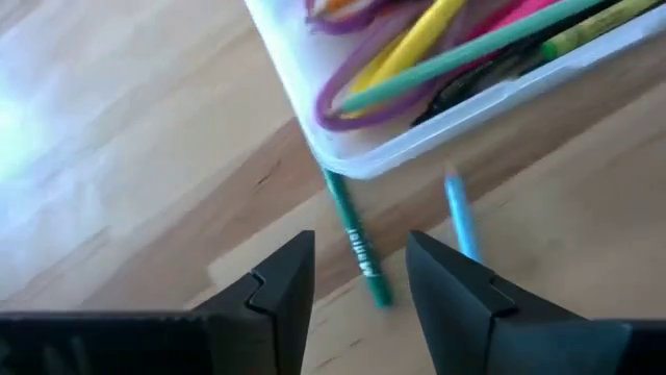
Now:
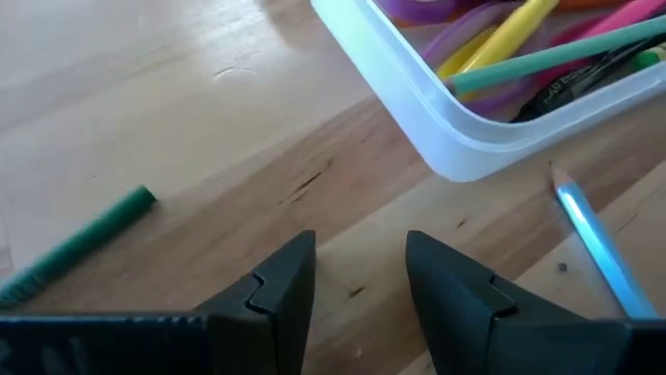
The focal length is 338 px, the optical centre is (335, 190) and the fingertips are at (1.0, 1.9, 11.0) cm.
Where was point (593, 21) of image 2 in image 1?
[506, 8]
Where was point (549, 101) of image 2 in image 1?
[449, 99]
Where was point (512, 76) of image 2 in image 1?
[411, 85]
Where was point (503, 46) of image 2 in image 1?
[406, 55]
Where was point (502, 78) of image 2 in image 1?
[399, 90]
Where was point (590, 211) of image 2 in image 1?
[464, 202]
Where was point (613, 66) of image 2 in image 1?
[522, 56]
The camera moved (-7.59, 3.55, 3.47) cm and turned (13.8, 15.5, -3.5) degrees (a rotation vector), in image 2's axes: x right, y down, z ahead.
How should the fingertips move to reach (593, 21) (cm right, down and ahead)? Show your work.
Same point in image 1: (506, 8)
Lens distortion: small
Without the rotation = (506, 8) rotated by (-13.8, -15.5, 3.5) degrees = (400, 120)
Parallax in x = 400 - 593 = -193 px
Pixels from centre = 400 - 335 = 65 px
Depth = (focal length · move right - pixels from centre · move ahead) / parallax = (338 · (-7.59) - 65 · 3.47) / (-193) = (-2565.42 - 225.55) / (-193) = -2790.97 / (-193) = 14.5 cm
Right of the camera = (x - centre x) · depth / focal length = (593 - 335) · 14.5 / 338 = 11.1 cm
Down from the camera = (y - centre y) · depth / focal length = (21 - 190) · 14.5 / 338 = -7.2 cm
From the fingertips = (right, down, depth) - fingertips = (11.1, -7.2, 14.5) - (1.0, 1.9, 11.0) = (10.1, -9.1, 3.5) cm
Between the fingers? no
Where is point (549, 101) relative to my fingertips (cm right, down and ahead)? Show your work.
Same point in image 1: (449, 99)
Lens distortion: small
Without the rotation = (449, 99) rotated by (-13.8, -15.5, 3.5) degrees = (354, 189)
Parallax in x = 354 - 549 = -195 px
Pixels from centre = 354 - 335 = 19 px
Depth = (focal length · move right - pixels from centre · move ahead) / parallax = (338 · (-7.59) - 19 · 3.47) / (-195) = (-2565.42 - 65.93) / (-195) = -2631.35 / (-195) = 13.5 cm
Right of the camera ≈ 8.7 cm
Down from the camera ≈ -3.6 cm
From the fingertips = (right, down, depth) - fingertips = (8.7, -3.6, 13.5) - (1.0, 1.9, 11.0) = (7.7, -5.5, 2.5) cm
Between the fingers? no
